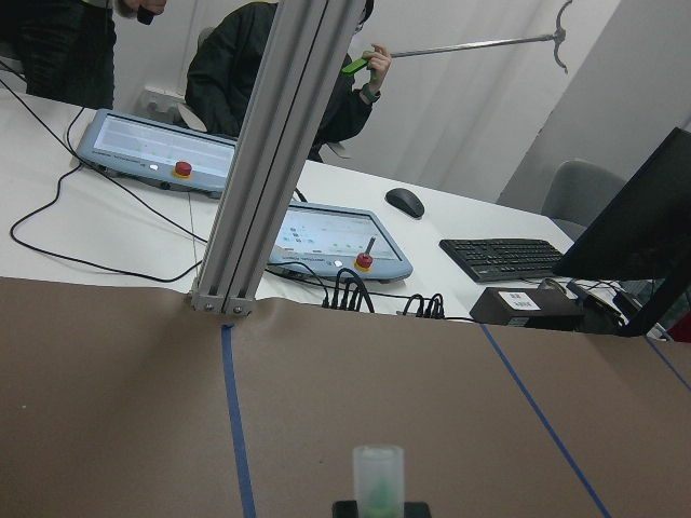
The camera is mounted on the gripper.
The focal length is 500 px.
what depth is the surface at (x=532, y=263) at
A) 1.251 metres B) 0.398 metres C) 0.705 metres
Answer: A) 1.251 metres
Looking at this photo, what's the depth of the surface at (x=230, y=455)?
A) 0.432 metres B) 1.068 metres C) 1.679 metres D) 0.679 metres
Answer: A) 0.432 metres
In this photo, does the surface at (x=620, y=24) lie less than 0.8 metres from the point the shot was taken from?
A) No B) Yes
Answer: A) No
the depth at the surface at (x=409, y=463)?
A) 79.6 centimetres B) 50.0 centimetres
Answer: B) 50.0 centimetres
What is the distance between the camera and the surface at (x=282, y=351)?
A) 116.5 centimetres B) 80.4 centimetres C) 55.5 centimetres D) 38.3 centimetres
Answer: C) 55.5 centimetres
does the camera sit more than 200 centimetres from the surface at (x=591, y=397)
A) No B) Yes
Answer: A) No
